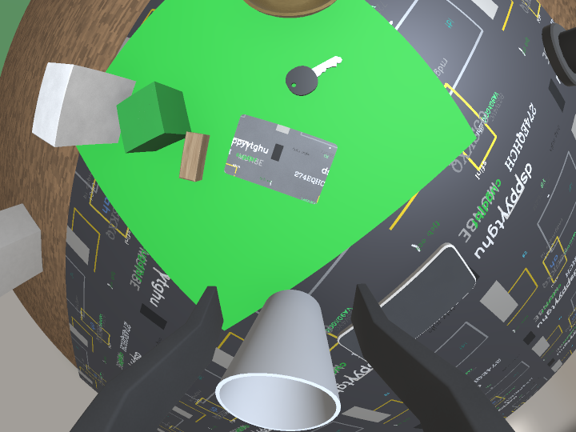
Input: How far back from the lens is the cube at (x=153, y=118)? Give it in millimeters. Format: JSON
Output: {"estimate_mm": 151}
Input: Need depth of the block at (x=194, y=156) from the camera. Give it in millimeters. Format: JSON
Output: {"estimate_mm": 185}
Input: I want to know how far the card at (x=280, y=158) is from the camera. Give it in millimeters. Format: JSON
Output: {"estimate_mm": 194}
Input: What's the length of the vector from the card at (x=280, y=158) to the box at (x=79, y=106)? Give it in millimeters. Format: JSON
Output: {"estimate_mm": 189}
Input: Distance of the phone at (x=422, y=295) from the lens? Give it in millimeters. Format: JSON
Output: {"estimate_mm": 206}
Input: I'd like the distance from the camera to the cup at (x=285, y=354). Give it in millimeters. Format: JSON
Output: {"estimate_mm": 132}
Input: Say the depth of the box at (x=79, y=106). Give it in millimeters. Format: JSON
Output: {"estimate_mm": 132}
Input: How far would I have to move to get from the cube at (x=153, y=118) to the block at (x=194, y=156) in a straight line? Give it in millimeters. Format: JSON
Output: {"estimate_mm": 48}
